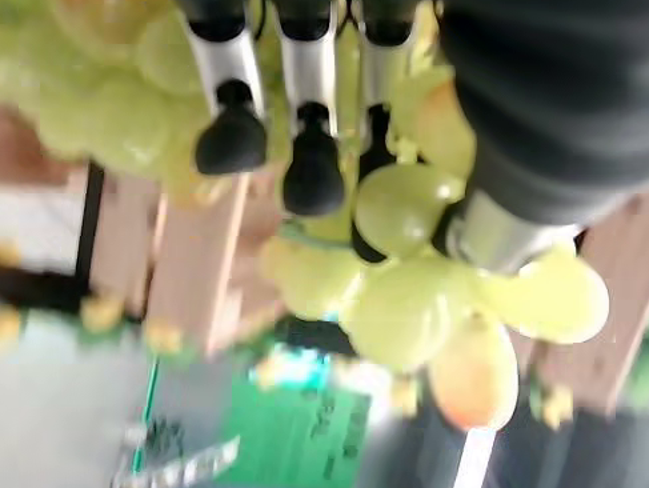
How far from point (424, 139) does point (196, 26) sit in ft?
0.19

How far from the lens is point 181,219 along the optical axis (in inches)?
11.83

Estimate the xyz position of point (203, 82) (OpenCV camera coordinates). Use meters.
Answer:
(-0.032, -0.043, 0.114)

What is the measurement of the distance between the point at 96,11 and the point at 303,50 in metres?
0.06

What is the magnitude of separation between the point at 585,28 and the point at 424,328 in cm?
8.7

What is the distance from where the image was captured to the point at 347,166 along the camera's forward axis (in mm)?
141

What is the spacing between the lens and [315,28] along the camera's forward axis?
0.336 feet

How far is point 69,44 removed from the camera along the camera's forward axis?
132 millimetres

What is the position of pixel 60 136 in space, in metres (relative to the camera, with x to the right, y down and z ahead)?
(-0.084, -0.035, 0.144)

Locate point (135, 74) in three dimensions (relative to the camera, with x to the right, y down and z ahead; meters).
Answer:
(-0.057, -0.051, 0.133)

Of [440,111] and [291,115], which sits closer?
[440,111]

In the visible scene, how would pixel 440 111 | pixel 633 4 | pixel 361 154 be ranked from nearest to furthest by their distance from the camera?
pixel 633 4 < pixel 440 111 < pixel 361 154

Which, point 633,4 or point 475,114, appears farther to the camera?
point 475,114

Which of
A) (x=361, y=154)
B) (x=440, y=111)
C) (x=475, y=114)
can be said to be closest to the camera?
(x=475, y=114)

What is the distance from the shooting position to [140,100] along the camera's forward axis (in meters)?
0.13

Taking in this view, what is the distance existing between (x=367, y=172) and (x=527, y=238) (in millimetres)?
59

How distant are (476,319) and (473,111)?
7.2 centimetres

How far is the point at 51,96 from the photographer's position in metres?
0.14

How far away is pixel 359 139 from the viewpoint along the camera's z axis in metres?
0.14

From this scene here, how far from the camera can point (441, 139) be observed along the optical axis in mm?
87

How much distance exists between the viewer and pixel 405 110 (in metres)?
0.10

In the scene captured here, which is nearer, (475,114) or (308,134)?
(475,114)
